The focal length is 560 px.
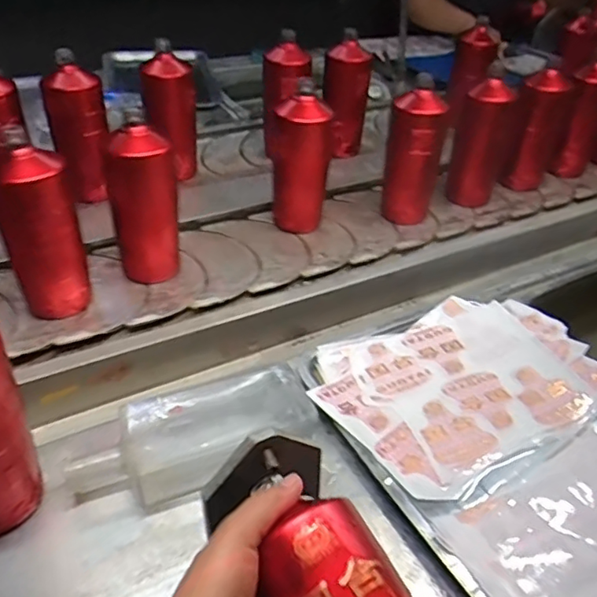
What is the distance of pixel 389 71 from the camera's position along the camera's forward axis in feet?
4.89

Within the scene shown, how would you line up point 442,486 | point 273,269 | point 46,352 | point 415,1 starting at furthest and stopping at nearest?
point 415,1
point 273,269
point 46,352
point 442,486

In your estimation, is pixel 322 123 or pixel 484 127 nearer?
pixel 322 123

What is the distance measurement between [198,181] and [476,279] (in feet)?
1.65

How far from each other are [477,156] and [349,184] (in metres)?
0.23

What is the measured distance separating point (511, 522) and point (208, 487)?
27.5 centimetres

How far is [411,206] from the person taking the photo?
34.45 inches

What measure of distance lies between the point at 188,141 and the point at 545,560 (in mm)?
766

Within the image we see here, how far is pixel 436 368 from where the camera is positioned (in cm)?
66.1

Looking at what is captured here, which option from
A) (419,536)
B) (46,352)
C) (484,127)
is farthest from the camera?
(484,127)

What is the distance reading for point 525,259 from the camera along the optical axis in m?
0.92

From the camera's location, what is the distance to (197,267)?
76.8cm

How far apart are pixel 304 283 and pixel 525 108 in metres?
0.47

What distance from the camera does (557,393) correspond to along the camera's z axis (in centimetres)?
64.1

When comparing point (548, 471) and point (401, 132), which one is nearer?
point (548, 471)

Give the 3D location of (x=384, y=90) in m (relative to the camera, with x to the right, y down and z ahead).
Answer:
(0.204, -0.495, 1.323)

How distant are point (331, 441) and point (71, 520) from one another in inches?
9.77

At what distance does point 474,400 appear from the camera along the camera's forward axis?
621mm

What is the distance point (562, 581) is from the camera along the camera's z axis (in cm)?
46.5

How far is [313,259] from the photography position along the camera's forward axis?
79.5cm

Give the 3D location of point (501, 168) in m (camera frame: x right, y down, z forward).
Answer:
(0.365, -0.234, 1.001)

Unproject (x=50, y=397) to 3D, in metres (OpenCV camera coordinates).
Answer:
(-0.264, 0.105, 0.605)

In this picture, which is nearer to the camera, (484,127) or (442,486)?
(442,486)
